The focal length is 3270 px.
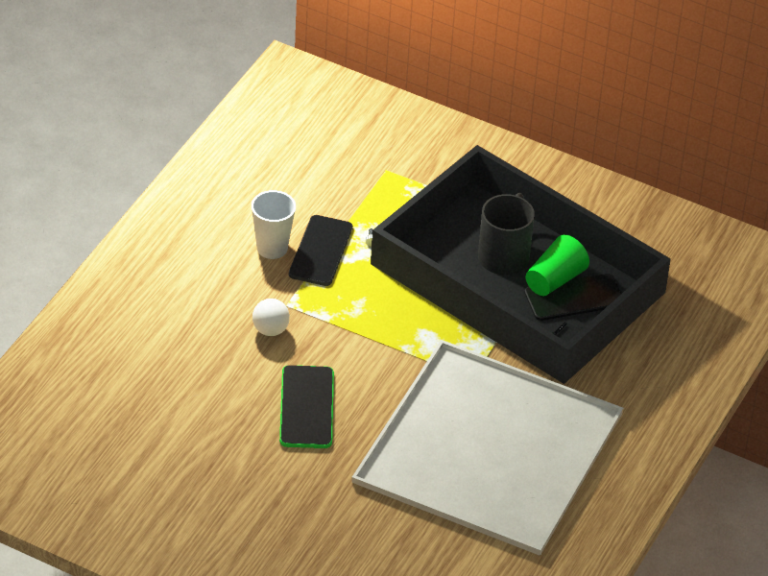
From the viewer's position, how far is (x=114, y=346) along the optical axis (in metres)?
4.945

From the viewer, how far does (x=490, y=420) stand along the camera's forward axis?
15.968 feet

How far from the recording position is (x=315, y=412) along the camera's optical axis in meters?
4.858

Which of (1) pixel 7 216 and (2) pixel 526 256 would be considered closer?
(2) pixel 526 256

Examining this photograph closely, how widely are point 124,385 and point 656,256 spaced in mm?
840

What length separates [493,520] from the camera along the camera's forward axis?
4731 mm

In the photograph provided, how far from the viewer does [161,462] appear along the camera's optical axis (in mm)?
4786

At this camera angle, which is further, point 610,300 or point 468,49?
point 468,49

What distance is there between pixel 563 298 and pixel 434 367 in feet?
0.814

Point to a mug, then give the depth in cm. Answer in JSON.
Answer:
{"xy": [506, 233], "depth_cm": 502.0}

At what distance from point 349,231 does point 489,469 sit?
526mm

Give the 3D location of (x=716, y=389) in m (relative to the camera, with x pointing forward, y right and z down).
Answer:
(4.941, 0.502, 0.153)

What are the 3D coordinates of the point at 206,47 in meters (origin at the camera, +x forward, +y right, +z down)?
(6.388, -0.346, -0.469)

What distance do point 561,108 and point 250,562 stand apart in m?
1.098

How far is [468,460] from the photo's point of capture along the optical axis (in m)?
4.810

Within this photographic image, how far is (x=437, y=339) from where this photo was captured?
4984 millimetres

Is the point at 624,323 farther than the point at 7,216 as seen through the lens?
No

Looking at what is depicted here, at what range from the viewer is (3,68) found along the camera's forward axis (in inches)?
248.69
